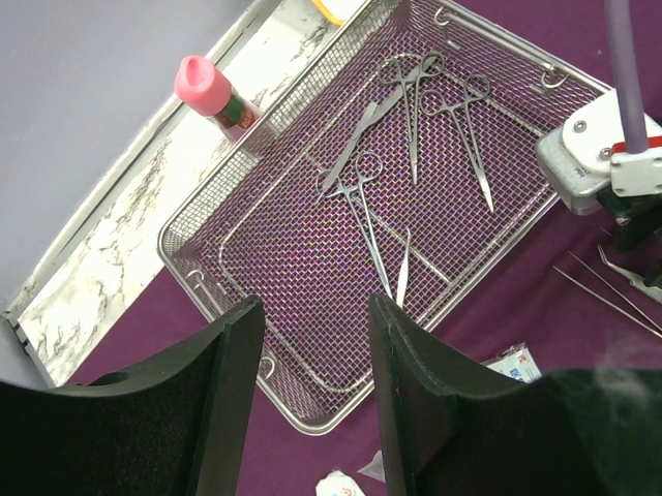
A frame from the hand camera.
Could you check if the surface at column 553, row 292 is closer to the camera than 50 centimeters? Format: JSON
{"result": true}
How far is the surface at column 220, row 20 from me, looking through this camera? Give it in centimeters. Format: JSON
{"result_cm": 50.5}
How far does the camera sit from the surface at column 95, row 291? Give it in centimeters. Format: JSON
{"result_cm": 49.3}
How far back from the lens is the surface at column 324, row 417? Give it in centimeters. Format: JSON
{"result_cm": 34.9}
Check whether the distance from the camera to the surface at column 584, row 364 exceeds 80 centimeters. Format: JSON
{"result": false}
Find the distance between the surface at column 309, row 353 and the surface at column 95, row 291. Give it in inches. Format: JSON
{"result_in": 11.4}
